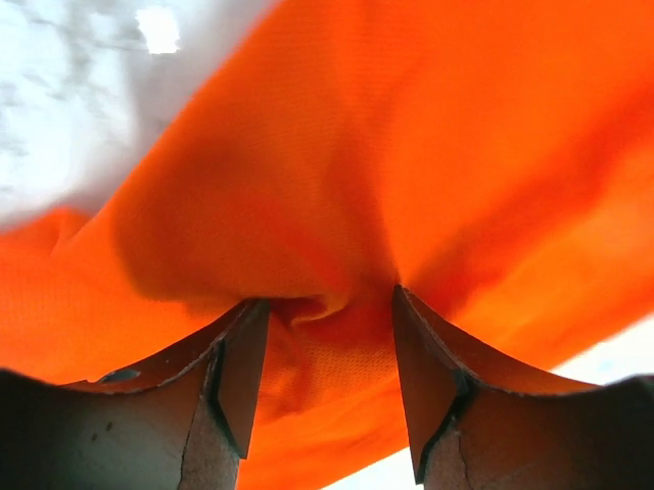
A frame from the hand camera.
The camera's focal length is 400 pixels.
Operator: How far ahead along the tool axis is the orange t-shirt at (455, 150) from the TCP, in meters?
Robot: 0.023 meters
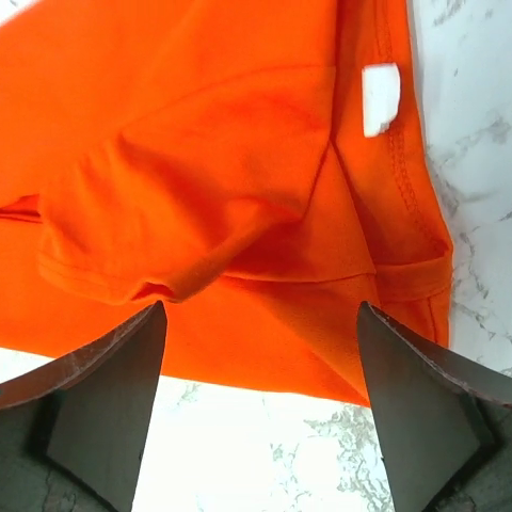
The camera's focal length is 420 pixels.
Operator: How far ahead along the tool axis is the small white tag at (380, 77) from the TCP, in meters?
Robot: 0.081 meters
